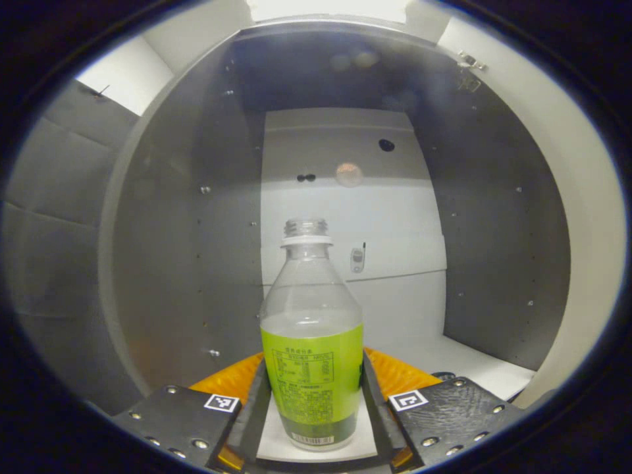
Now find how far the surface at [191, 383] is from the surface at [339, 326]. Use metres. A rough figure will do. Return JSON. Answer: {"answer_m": 0.14}
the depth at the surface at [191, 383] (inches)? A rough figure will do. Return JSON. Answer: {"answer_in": 4}
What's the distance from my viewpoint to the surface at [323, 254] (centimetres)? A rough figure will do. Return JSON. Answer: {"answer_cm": 12}
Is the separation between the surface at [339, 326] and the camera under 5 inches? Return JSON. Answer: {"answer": true}
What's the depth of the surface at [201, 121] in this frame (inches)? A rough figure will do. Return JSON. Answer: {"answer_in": 6}
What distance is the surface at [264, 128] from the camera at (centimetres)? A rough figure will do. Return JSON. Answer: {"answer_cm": 43}
